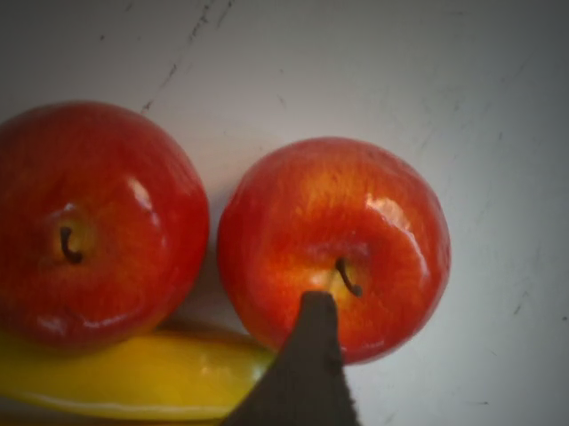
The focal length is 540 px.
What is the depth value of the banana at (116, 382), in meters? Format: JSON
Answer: {"value_m": 0.195}
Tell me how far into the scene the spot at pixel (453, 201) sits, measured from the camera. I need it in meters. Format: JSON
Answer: {"value_m": 0.229}
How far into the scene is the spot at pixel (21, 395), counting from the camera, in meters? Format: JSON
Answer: {"value_m": 0.190}
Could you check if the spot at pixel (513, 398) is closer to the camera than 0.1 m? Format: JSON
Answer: {"value": false}
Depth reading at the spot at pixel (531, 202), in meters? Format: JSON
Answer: {"value_m": 0.232}
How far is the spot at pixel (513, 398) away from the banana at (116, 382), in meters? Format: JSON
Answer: {"value_m": 0.175}
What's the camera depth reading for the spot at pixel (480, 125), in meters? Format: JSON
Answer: {"value_m": 0.224}
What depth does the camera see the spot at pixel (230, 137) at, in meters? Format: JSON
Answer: {"value_m": 0.216}
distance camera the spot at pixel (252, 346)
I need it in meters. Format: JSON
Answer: {"value_m": 0.213}
